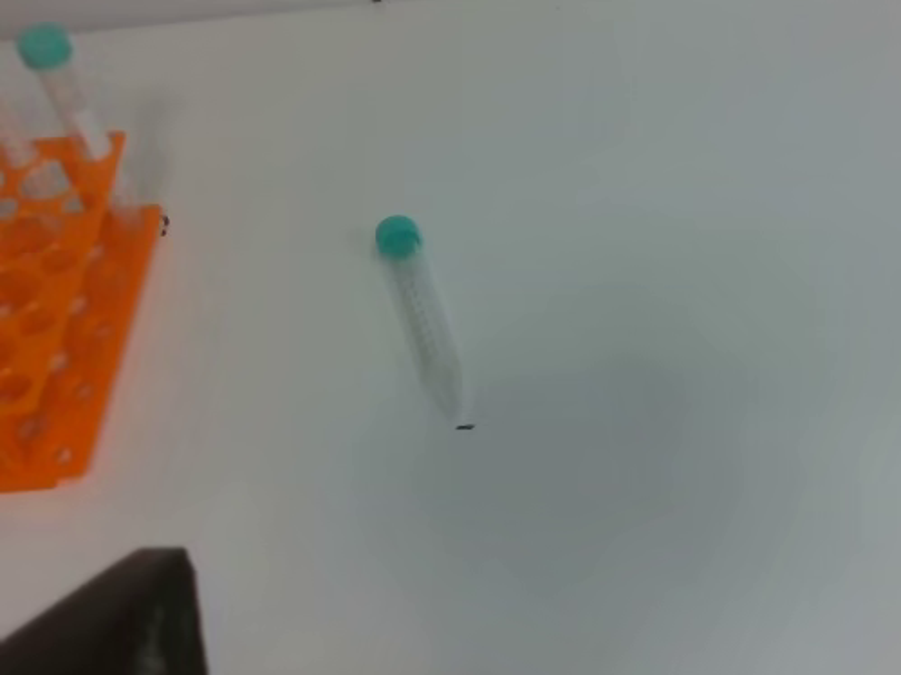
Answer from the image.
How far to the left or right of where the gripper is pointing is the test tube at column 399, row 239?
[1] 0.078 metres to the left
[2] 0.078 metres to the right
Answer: [1] 0.078 metres to the left
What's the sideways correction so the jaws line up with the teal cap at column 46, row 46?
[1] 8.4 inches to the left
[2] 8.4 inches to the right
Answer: [1] 8.4 inches to the left
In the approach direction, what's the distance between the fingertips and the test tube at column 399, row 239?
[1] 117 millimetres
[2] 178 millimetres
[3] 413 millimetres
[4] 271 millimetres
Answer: [3] 413 millimetres
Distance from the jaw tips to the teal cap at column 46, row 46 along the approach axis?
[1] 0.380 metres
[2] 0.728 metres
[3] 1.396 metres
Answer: [1] 0.380 metres
